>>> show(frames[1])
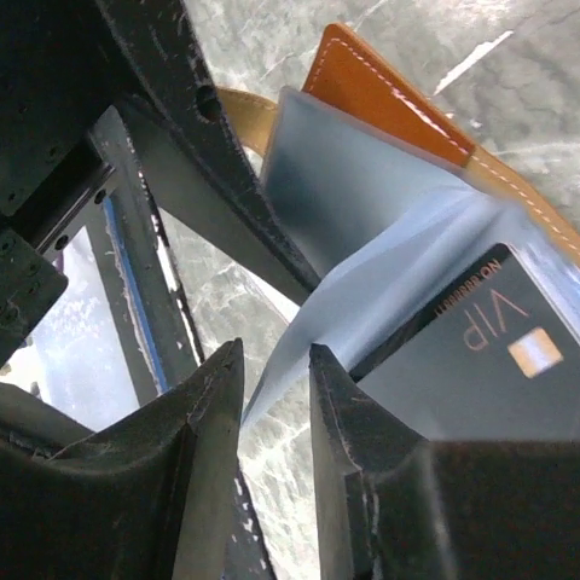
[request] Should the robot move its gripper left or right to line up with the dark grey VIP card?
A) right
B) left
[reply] A
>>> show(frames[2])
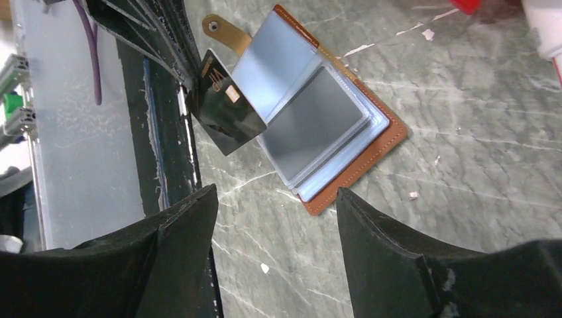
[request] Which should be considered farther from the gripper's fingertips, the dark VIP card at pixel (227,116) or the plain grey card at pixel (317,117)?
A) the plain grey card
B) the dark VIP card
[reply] A
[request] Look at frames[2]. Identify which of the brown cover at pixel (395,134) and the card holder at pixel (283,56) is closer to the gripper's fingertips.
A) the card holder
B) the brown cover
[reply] B
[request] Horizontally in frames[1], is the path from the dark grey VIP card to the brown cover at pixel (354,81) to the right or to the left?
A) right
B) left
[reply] B
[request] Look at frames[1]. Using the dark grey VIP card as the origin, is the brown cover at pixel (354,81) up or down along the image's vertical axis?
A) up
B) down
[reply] A
